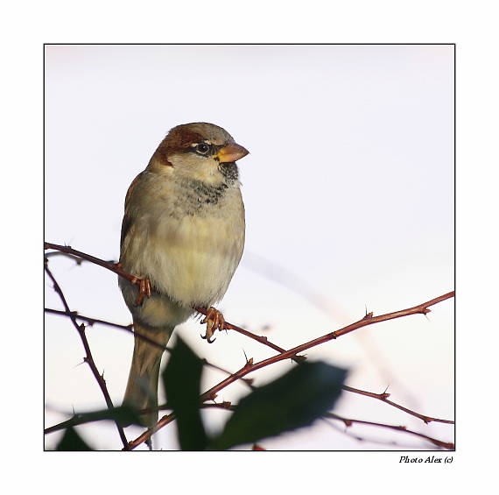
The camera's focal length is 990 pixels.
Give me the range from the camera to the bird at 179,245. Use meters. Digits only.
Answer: 0.435
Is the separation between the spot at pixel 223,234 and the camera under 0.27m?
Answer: no
